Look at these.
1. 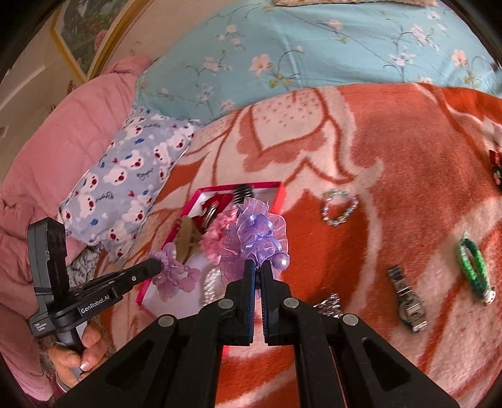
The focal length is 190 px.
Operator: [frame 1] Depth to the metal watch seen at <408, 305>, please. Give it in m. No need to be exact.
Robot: 0.13
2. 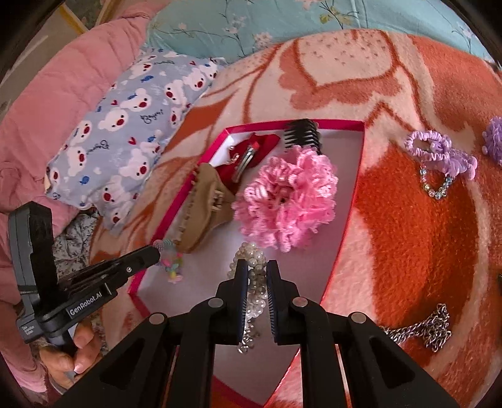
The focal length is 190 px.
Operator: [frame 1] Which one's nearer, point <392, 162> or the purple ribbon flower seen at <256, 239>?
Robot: purple ribbon flower seen at <256, 239>
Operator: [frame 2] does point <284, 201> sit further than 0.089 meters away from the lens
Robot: Yep
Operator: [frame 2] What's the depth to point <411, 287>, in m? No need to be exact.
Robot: 0.11
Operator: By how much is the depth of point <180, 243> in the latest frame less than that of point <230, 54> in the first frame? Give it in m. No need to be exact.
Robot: 0.18
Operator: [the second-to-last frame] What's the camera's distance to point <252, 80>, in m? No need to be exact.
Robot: 0.44
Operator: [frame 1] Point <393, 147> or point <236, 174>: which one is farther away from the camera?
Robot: point <236, 174>
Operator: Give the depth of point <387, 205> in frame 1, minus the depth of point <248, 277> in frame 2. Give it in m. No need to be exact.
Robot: 0.12
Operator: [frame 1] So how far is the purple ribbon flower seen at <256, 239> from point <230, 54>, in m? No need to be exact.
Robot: 0.52
